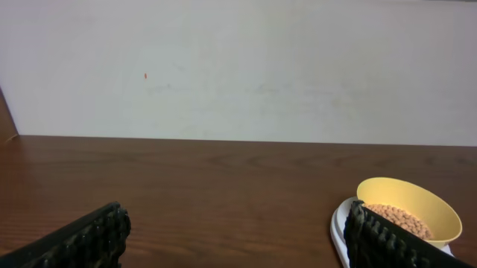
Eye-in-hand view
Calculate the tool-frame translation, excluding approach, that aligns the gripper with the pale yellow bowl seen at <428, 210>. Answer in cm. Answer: 26.6 centimetres to the right; 17.4 centimetres down
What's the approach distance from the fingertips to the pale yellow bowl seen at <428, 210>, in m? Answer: 0.188 metres
